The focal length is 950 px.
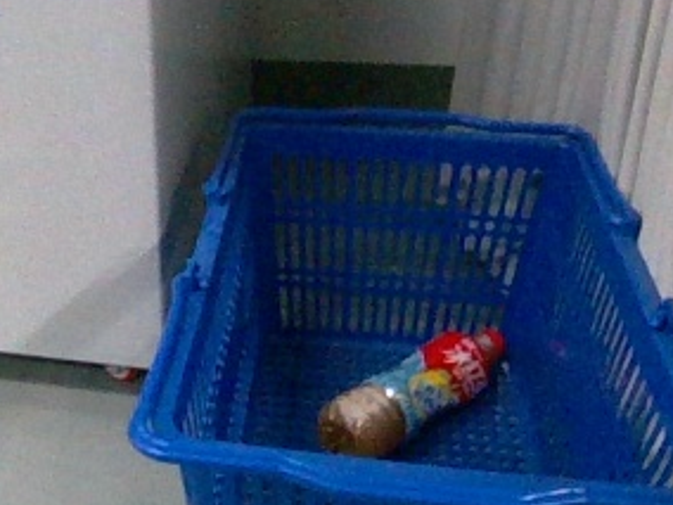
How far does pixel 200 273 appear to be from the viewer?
667 millimetres

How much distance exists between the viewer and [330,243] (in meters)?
0.91

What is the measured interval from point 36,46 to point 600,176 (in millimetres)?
435

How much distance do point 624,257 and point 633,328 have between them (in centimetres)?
5.2

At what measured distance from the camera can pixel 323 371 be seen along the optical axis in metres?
0.91

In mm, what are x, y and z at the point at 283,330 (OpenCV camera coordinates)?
(-55, 78, 947)

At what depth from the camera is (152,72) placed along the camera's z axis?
678 mm

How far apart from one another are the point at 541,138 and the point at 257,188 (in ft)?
0.81

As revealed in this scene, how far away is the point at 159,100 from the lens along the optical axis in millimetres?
702

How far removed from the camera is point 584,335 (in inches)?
28.86

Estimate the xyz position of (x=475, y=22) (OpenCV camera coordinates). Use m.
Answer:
(0.155, -0.262, 1.101)

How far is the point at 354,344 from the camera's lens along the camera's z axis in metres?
0.94

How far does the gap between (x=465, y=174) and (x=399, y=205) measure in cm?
6.8

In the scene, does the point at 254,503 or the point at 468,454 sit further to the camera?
the point at 468,454

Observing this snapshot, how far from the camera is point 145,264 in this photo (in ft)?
2.50

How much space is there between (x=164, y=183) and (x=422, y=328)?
32.9 centimetres

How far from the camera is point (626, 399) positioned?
64.0cm

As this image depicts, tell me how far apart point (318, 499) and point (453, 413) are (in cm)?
33.9

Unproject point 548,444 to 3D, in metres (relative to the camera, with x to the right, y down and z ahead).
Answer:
(0.172, 0.158, 0.808)

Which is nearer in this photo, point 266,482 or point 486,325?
point 266,482

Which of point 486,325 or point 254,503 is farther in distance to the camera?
point 486,325
